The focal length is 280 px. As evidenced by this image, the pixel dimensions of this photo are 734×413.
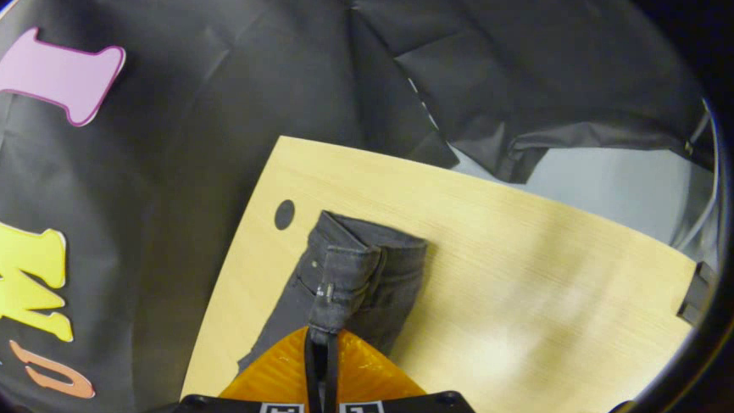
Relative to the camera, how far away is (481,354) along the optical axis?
0.192 metres

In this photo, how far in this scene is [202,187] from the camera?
1.451ft

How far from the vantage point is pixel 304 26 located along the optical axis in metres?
0.450

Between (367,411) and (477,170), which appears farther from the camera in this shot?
(477,170)

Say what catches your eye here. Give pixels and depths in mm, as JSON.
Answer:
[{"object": "jeans", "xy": [359, 275], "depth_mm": 144}]

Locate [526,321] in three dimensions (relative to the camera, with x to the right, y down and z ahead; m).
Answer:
(0.141, 0.106, 0.182)

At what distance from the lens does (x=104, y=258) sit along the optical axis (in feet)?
1.012

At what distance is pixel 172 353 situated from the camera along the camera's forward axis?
46.7 cm

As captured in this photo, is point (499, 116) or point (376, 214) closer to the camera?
point (376, 214)

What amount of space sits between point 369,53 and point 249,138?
1.295ft

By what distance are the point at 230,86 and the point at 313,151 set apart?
221mm

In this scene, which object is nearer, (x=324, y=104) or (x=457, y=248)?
(x=457, y=248)

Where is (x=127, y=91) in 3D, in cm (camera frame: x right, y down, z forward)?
(-37.9, -22.7, 27.5)

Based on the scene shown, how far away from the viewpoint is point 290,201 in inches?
17.32

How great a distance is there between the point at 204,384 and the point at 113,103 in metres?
0.731

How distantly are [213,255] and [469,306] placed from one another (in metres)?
0.504

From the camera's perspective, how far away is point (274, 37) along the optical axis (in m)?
0.425

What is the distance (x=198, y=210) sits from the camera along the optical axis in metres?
0.447
